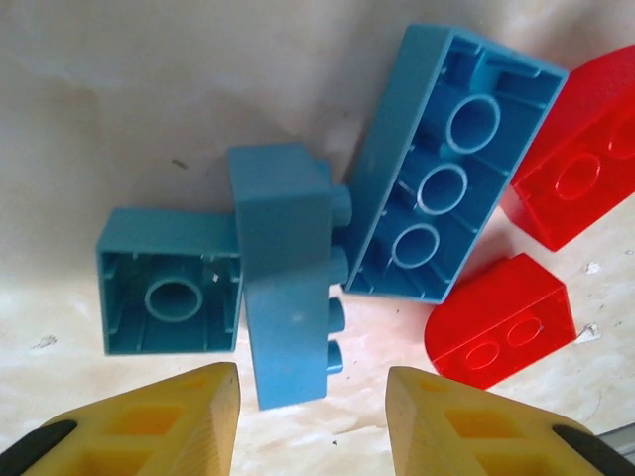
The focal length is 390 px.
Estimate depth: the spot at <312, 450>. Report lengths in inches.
About 7in

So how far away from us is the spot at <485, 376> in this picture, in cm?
About 14cm

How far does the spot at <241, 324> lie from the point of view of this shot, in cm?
About 13cm

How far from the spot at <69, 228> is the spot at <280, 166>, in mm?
About 58mm

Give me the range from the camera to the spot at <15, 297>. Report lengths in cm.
About 11cm

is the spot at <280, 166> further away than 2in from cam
Yes

